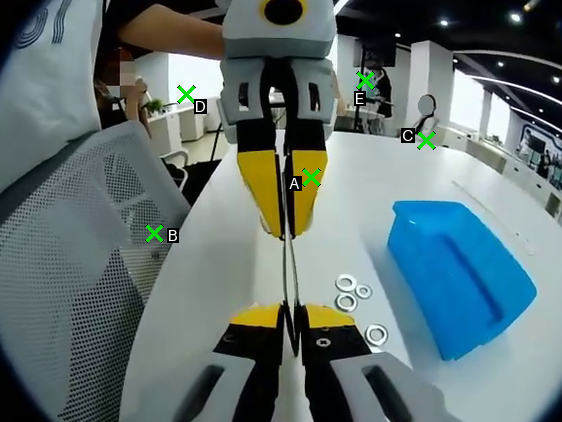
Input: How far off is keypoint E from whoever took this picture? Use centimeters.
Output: About 155.8 cm
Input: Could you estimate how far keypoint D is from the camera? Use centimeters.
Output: About 371.5 cm
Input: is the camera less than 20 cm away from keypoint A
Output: Yes
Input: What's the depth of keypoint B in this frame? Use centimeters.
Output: About 24.0 cm
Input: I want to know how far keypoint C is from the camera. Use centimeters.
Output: About 160.5 cm
